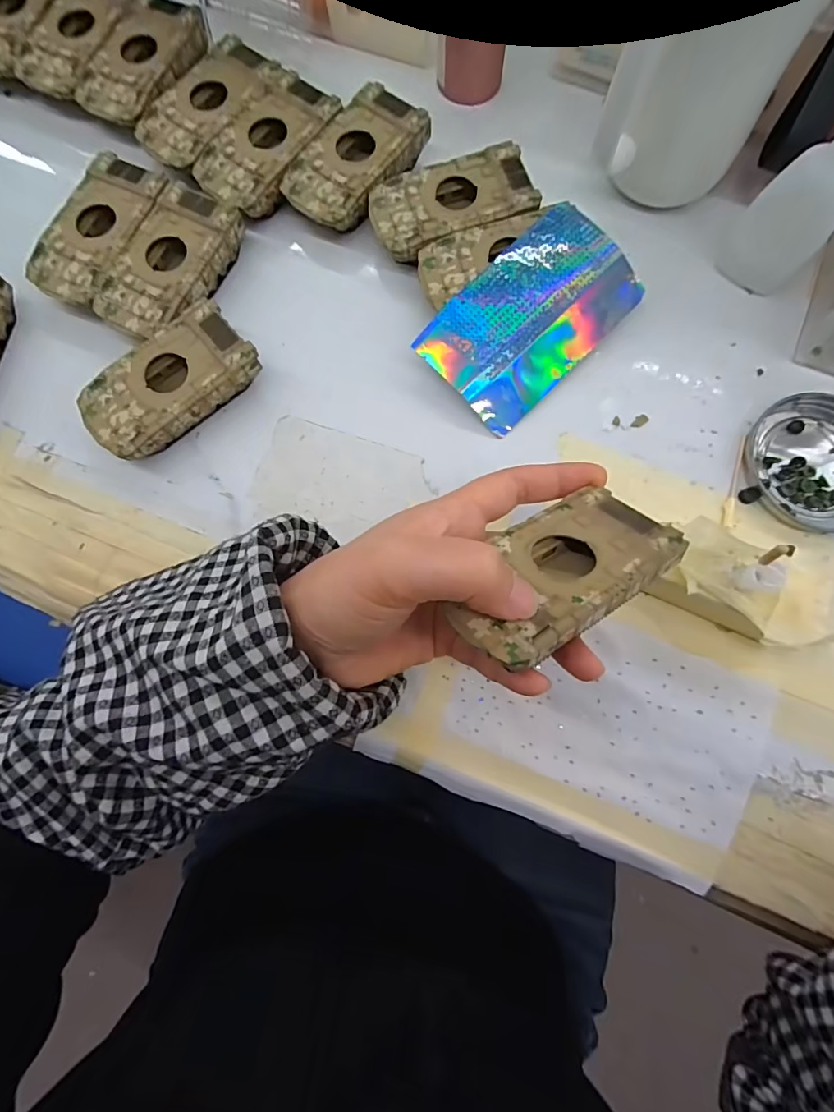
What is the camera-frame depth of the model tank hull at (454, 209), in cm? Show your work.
Edge pixels: (375, 234), (525, 166)
Physical size across the view ≈ 10.2 cm
Size in the image = √((525 - 375)² + (234 - 166)²) = 165 px
Focal length ≈ 460 px
Depth = focal length × physical size / size in the image = 460 × 10.2 / 165 = 28.4 cm
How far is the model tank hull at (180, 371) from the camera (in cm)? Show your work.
Edge pixels: (93, 439), (236, 333)
Physical size across the view ≈ 10.3 cm
Size in the image = √((236 - 93)² + (439 - 333)²) = 178 px
Depth = focal length × physical size / size in the image = 460 × 10.3 / 178 = 26.6 cm
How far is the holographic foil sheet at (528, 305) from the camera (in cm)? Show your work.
Edge pixels: (454, 390), (611, 239)
Physical size across the view ≈ 12.7 cm
Size in the image = √((611 - 454)² + (390 - 239)²) = 218 px
Depth = focal length × physical size / size in the image = 460 × 12.7 / 218 = 26.8 cm
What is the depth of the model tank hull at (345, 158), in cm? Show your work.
Edge pixels: (410, 104), (304, 217)
Physical size across the view ≈ 9.8 cm
Size in the image = √((410 - 304)² + (217 - 104)²) = 155 px
Depth = focal length × physical size / size in the image = 460 × 9.8 / 155 = 29.1 cm
